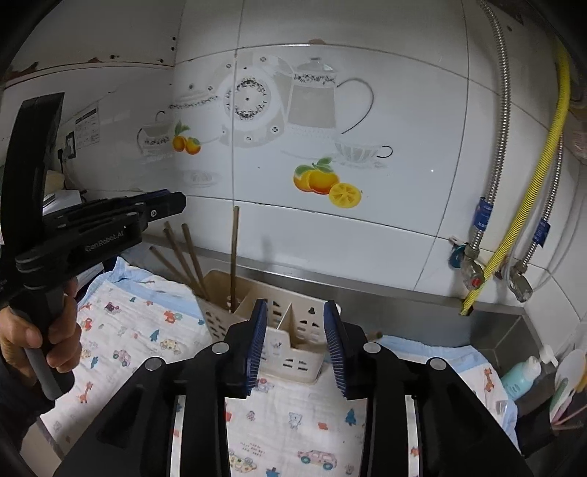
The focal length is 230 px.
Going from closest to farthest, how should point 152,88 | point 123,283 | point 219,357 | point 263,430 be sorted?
1. point 219,357
2. point 263,430
3. point 152,88
4. point 123,283

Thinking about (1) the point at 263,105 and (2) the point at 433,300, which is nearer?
(1) the point at 263,105

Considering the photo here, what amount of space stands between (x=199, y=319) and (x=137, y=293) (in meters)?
0.19

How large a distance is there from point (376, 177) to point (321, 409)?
350 mm

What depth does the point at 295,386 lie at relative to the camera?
31.4 centimetres

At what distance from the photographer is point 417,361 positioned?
34.8 cm

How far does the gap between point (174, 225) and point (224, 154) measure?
0.20m

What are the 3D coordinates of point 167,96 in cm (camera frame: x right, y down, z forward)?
(-22.1, -26.8, 28.2)

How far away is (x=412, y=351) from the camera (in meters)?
0.37

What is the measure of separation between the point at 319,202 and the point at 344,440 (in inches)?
14.12

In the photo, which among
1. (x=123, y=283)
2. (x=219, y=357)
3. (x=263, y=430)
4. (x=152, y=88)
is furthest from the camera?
(x=123, y=283)

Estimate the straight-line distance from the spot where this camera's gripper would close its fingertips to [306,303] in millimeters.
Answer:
175

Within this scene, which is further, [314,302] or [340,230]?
[340,230]

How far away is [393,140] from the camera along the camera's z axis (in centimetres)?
25.2

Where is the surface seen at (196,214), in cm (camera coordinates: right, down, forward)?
(-18.1, -6.7, 39.5)

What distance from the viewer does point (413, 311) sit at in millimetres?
350

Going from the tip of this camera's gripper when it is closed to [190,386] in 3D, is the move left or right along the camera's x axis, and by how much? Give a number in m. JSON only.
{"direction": "left", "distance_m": 0.035}

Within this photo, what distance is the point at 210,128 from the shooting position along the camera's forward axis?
11.91 inches

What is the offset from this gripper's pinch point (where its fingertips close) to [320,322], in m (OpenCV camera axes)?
(0.038, 0.066, 0.176)

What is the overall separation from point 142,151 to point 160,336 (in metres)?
0.37

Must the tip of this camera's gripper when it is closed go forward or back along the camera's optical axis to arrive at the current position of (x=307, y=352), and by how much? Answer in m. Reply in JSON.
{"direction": "forward", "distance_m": 0.132}

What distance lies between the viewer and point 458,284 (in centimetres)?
32.7

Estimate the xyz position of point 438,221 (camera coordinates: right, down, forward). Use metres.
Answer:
(0.219, -0.042, 0.288)

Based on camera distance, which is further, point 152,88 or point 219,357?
point 152,88

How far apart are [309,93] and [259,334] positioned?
29.0cm

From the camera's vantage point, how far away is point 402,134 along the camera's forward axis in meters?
0.24

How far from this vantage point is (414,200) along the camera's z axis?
0.28 metres
